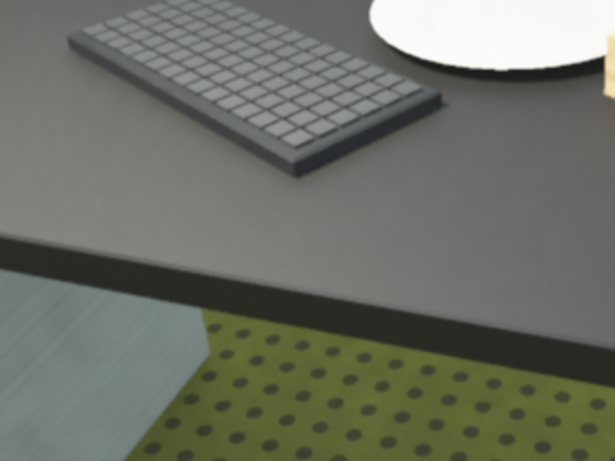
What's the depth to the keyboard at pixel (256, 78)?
81.4 centimeters.
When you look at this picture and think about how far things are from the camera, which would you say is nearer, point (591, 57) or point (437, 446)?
Point (591, 57).
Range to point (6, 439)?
140.2 centimeters.
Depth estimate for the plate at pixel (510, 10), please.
90.3 centimeters.
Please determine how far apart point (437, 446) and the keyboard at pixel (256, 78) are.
88.8 centimeters.
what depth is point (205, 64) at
84.2 centimeters.
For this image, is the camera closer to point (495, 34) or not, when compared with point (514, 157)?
No.
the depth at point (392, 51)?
86.9 centimeters.
